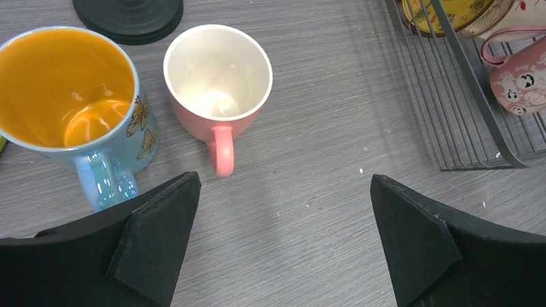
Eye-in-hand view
> Is it false or true that the blue handle lies on the side of the pink patterned mug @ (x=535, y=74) opposite the left?
false
> Where would you grab the pink patterned mug, its right or left side, to pull it out toward the nearest side edge of the image?
right
> Which side edge of the image, right or left, would the blue handle reach if pushed sideways along the longest route out?
right
> If a sonar at the camera pinged, whose echo would come back last, the pink patterned mug or the blue handle?
the pink patterned mug
> Which way, right or left, should the robot turn its wrist to bring the orange butterfly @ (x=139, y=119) to the middle of the picture?
left
